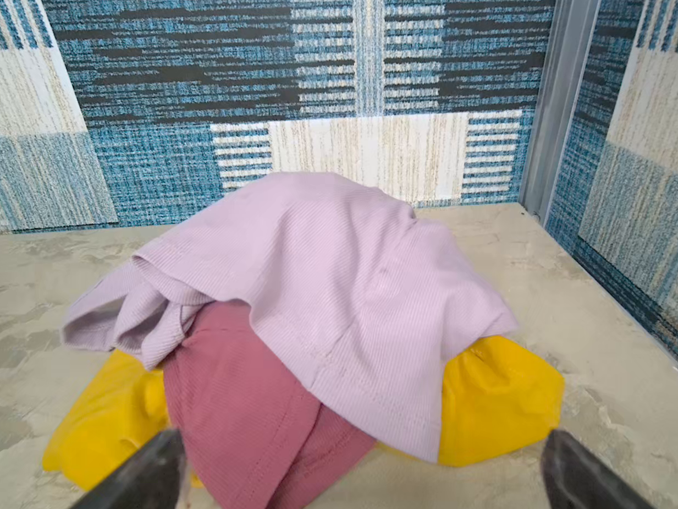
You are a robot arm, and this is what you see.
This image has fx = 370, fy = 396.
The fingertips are 12.5 centimeters off the work surface.
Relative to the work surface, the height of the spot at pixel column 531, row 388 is 4.1 centimeters.
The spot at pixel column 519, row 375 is 4.7 centimeters above the work surface.
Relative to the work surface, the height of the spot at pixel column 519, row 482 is 0.0 centimeters.
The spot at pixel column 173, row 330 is 6.4 centimeters above the work surface.
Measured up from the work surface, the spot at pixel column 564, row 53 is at 16.7 centimeters.
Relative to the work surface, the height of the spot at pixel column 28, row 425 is 0.0 centimeters.
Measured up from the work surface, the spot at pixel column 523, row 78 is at 13.8 centimeters.
